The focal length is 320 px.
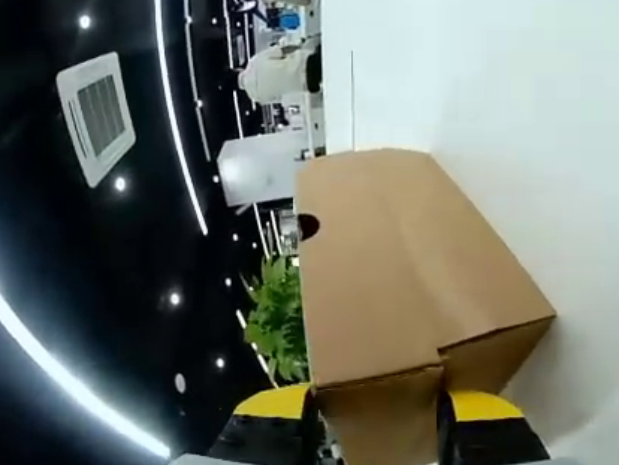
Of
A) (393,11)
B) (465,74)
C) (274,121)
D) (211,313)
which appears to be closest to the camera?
(465,74)

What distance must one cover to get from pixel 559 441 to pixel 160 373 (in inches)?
141.90

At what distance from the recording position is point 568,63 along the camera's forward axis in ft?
0.25

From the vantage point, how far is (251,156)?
5906 mm

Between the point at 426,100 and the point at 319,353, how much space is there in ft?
0.69

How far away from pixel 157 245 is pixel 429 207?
3808 mm

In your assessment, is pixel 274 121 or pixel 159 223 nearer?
pixel 159 223

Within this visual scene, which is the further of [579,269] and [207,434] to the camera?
[207,434]

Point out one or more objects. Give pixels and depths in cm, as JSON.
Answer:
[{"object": "box", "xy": [393, 265], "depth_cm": 12.8}]

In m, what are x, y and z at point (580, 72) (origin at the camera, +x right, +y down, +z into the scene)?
(0.095, -0.063, 0.072)

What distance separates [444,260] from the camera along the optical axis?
12.5 centimetres

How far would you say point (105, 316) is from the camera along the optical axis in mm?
2312

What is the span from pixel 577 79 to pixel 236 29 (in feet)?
21.15

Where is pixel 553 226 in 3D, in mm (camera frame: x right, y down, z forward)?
(103, -4, 105)

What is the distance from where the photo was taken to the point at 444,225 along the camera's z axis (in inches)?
5.64

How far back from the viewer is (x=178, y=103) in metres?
4.35

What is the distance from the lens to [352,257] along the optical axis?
0.443 ft

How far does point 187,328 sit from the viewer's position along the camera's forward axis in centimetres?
376.4
